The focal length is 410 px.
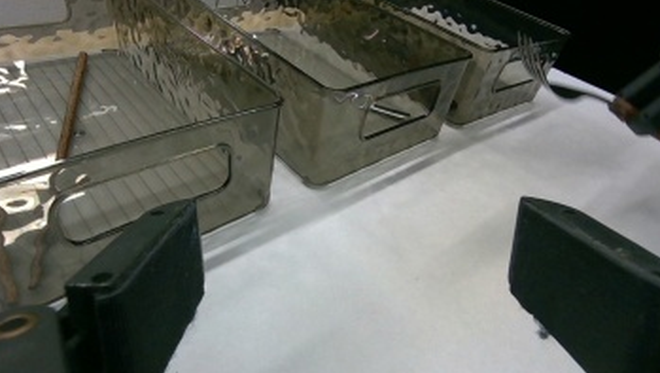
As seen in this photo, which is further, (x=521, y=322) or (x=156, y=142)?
(x=521, y=322)

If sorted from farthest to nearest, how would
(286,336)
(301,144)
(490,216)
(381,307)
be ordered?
(490,216) > (301,144) > (381,307) > (286,336)

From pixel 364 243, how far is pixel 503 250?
3.73 inches

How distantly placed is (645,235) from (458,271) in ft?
0.565

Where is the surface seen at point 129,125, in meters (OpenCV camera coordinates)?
(-0.149, -0.045, 0.303)

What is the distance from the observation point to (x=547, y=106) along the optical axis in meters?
0.464

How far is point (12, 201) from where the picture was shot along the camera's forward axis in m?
0.150

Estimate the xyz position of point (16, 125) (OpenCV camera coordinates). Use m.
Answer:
(-0.220, -0.042, 0.283)

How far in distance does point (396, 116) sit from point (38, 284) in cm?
26.2

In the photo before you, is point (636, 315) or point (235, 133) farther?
point (235, 133)

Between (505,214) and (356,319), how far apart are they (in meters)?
0.152

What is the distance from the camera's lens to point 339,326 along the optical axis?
0.682ft

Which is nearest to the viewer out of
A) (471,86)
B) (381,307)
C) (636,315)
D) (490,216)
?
(636,315)

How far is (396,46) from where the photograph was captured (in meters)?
0.380

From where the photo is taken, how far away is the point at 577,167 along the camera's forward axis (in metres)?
0.370

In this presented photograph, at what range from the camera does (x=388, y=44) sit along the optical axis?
1.266 feet

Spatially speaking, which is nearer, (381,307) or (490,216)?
(381,307)

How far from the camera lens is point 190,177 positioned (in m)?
0.272

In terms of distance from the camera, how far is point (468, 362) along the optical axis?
0.668 ft

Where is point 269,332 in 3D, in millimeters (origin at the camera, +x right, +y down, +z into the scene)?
(-30, 71, 199)

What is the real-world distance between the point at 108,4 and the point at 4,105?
0.423 ft

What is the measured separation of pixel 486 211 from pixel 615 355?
241mm

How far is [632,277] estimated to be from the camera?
0.213 feet
